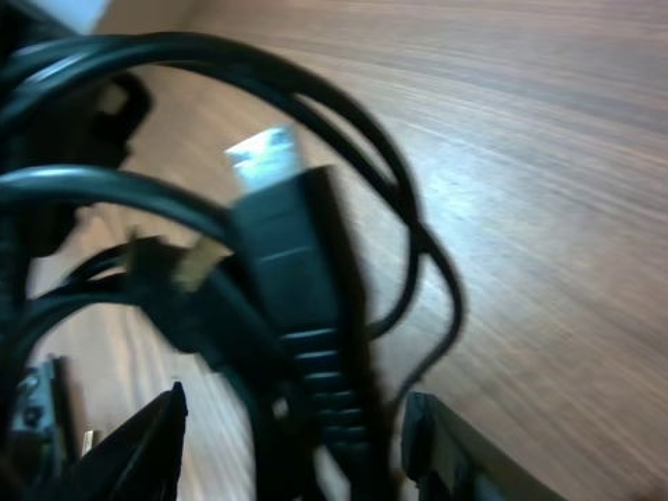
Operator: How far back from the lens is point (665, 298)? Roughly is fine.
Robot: approximately 0.22 m
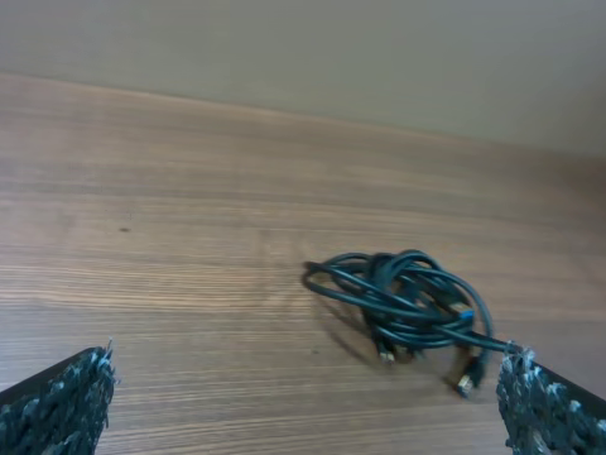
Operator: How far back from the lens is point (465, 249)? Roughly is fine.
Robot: approximately 0.44 m
